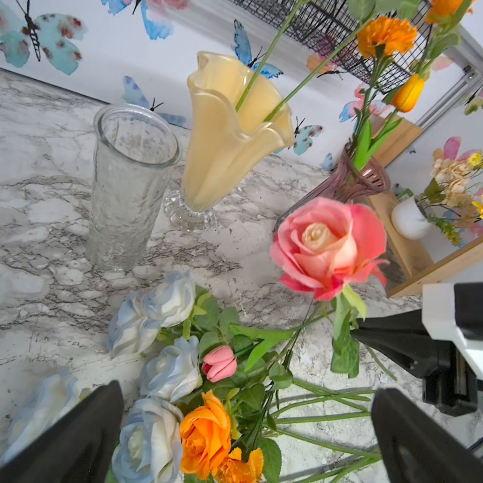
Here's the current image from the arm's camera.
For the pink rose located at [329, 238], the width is 2.8 in.
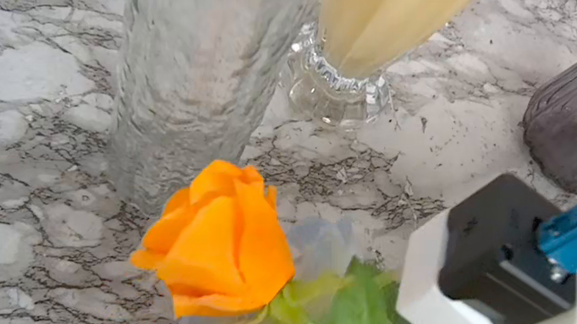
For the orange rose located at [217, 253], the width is 1.8 in.
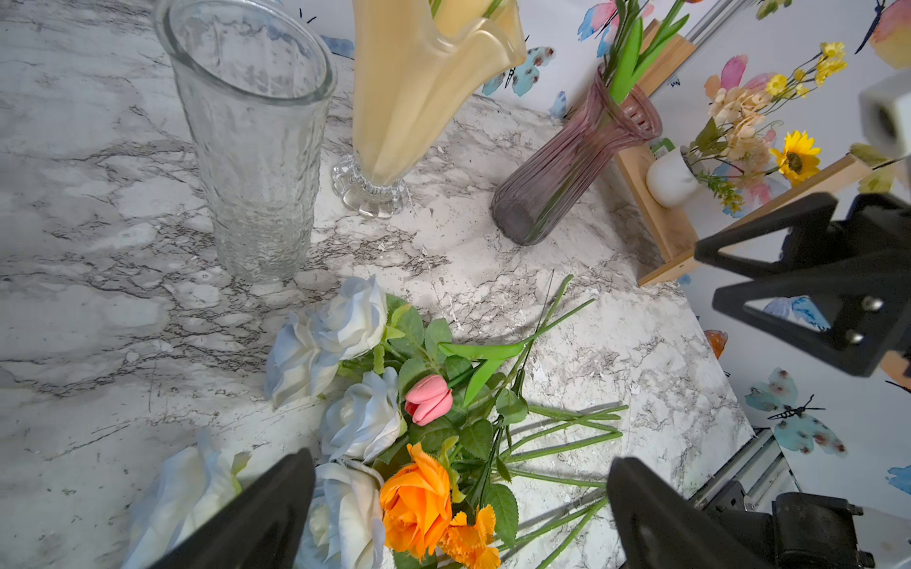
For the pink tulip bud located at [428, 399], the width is 1.5 in.
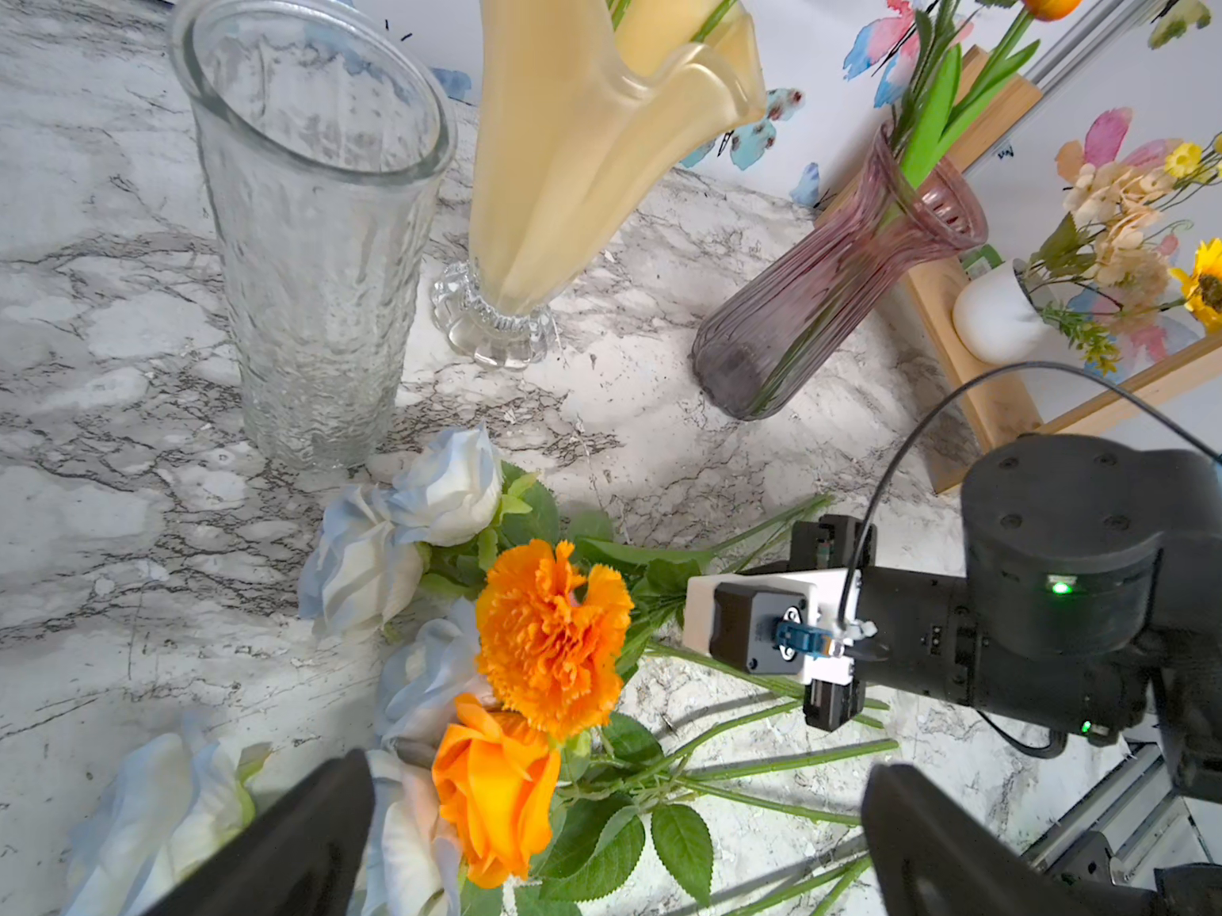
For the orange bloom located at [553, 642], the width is 2.0 in.
